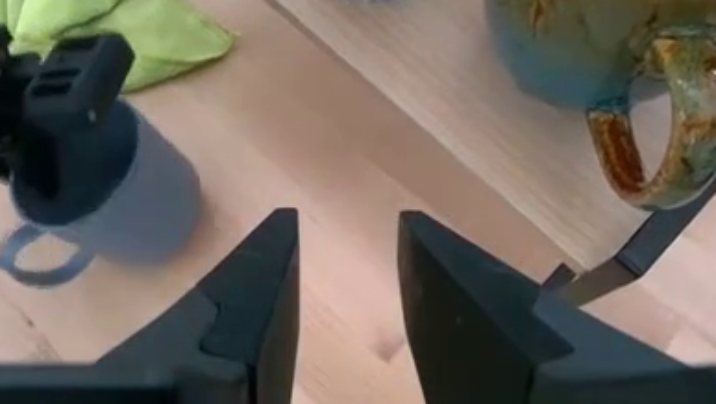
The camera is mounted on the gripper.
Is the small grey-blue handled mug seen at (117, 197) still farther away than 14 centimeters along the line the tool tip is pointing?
yes
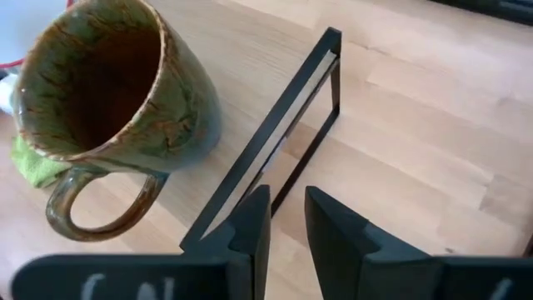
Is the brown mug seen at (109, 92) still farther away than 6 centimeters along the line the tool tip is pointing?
yes
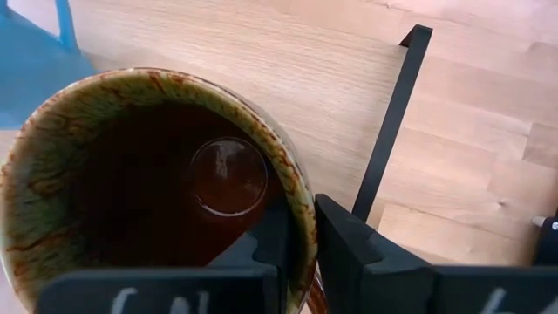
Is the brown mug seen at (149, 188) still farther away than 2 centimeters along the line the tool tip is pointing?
yes
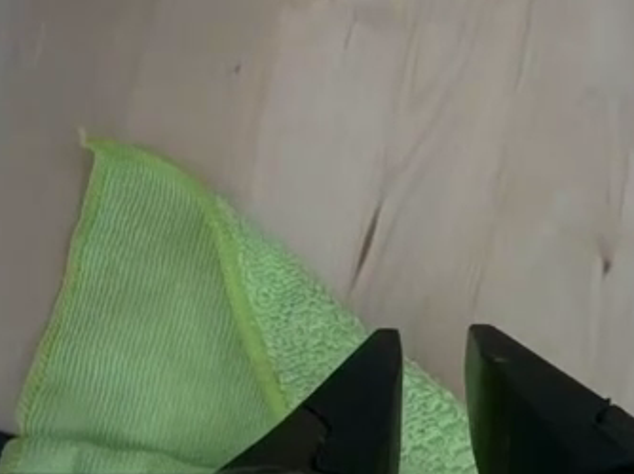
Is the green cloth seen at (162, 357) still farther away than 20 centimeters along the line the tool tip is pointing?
no
